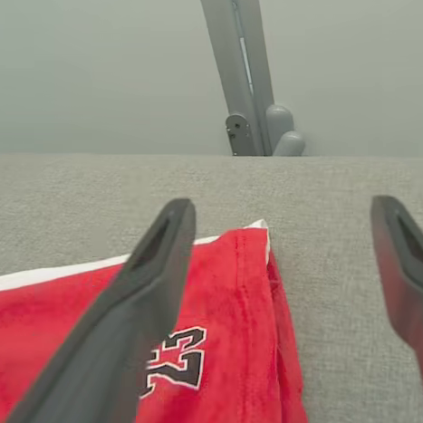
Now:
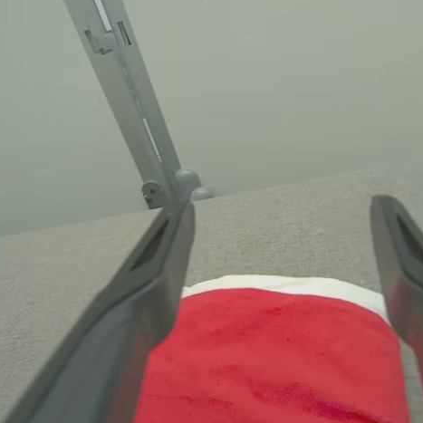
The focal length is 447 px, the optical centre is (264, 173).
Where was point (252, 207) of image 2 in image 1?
[370, 189]
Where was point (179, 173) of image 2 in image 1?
[271, 110]
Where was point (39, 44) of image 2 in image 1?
out of view
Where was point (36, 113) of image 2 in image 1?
[120, 12]
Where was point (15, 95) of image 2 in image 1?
out of view
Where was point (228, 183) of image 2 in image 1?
[327, 133]
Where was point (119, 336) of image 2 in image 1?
on the gripper
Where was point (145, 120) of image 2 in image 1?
[243, 40]
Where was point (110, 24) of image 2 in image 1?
out of view
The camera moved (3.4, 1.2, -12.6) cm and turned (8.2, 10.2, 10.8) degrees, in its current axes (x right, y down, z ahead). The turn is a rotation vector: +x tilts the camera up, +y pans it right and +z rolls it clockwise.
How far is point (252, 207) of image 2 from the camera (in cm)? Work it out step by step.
Same point in image 1: (370, 189)
Lens distortion: small
Corrected for the turn = (370, 189) rotated by (-8.2, -10.2, -10.8) degrees = (297, 240)
Disparity in x = 297 - 252 = 45 px
Pixels from centre = 297 - 264 = 33 px
Depth = (focal length * move right - pixels from centre * move ahead) / disparity = (447 * 3.4 - 33 * (-12.6)) / 45 = (1519.8 - (-415.8)) / 45 = 1935.6 / 45 = 43.0 cm
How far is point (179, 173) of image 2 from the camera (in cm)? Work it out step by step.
Same point in image 1: (271, 110)
Lens distortion: small
Corrected for the turn = (271, 110) rotated by (-8.2, -10.2, -10.8) degrees = (185, 181)
Disparity in y = 181 - 173 = 8 px, too small to triangulate
Depth by eye: about 74.1 cm
